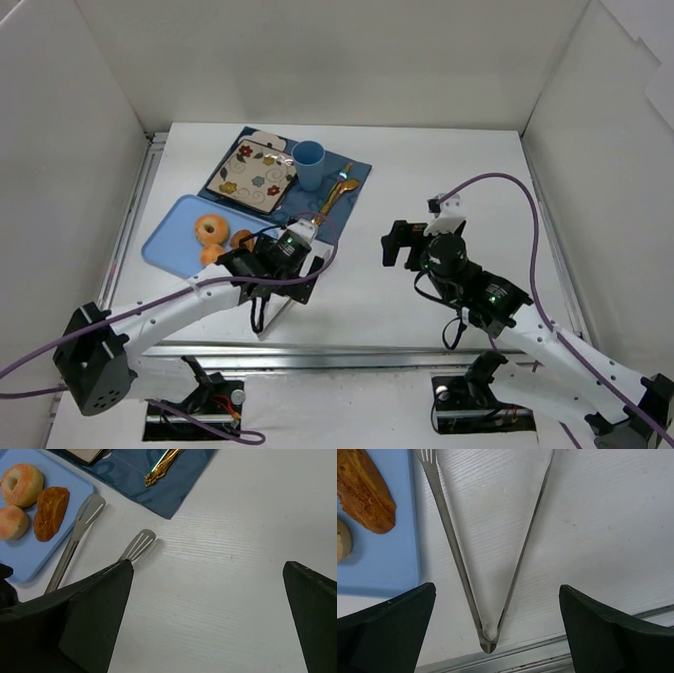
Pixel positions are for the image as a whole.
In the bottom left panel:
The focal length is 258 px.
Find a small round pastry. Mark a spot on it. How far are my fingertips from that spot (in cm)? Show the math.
Where the fingertips would meet: pixel (206, 566), depth: about 14.9 cm
Small round pastry: pixel (11, 522), depth: about 45.0 cm
Forward = object depth - fingertip depth = 45.0 - 14.9 = 30.1 cm
Right of the fingertips: about -34.5 cm
Down from the fingertips: about -3.5 cm
Straight-line distance = sqrt(forward^2 + right^2 + down^2) = sqrt(30.1^2 + (-34.5)^2 + (-3.5)^2) = 45.9 cm
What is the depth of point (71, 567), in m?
0.43
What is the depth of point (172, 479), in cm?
43.0
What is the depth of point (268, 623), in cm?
32.6
